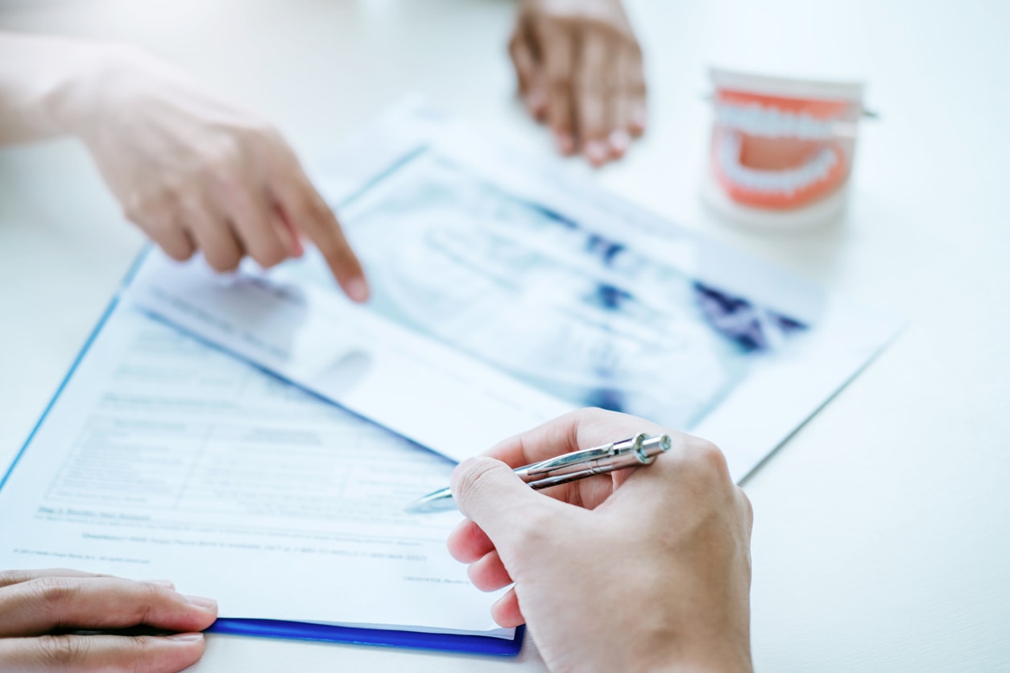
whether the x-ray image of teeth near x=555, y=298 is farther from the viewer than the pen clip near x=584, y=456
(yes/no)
yes
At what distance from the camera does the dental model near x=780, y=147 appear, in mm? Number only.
710
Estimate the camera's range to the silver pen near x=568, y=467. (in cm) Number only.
53.0
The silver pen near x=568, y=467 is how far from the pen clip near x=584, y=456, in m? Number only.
0.011
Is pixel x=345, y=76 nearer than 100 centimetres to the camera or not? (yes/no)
yes
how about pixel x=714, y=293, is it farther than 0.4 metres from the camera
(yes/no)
yes
